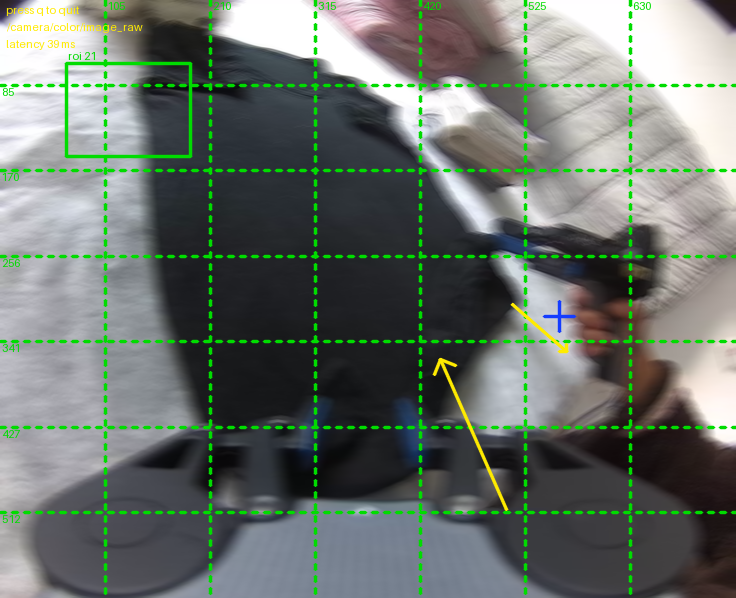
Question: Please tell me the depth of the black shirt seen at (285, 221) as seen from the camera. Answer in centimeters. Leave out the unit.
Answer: 21

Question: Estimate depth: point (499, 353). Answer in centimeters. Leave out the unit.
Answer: 31

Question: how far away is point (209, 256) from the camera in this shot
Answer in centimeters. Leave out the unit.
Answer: 17

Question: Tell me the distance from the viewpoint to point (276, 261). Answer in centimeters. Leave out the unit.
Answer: 19

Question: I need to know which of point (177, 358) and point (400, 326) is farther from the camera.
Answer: point (400, 326)

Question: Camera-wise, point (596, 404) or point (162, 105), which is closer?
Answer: point (162, 105)

